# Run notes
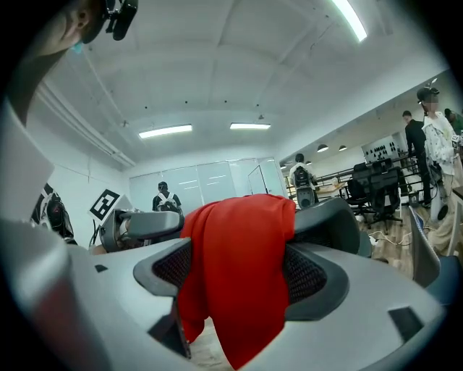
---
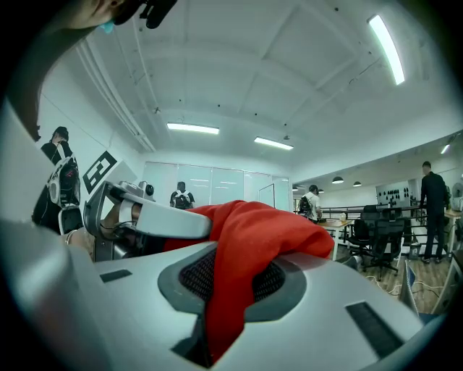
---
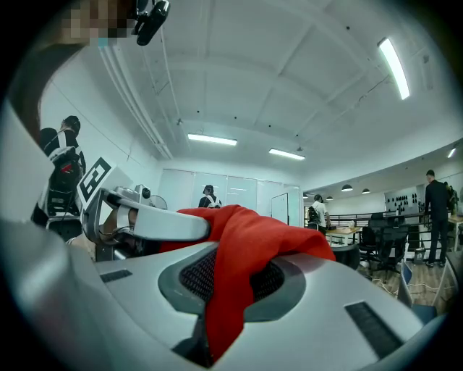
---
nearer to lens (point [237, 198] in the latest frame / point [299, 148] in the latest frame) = point [299, 148] in the latest frame
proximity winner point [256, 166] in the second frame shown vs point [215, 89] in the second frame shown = point [215, 89] in the second frame shown
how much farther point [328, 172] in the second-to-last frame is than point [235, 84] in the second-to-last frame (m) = 0.85
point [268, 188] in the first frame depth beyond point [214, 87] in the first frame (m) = 2.06
